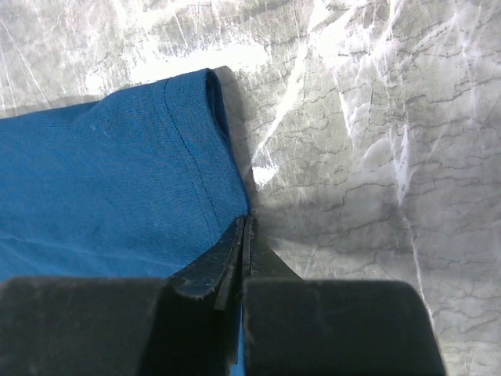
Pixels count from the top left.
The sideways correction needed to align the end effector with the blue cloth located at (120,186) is 2.7 inches to the left.
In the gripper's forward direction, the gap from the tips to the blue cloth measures 1.0 inches.
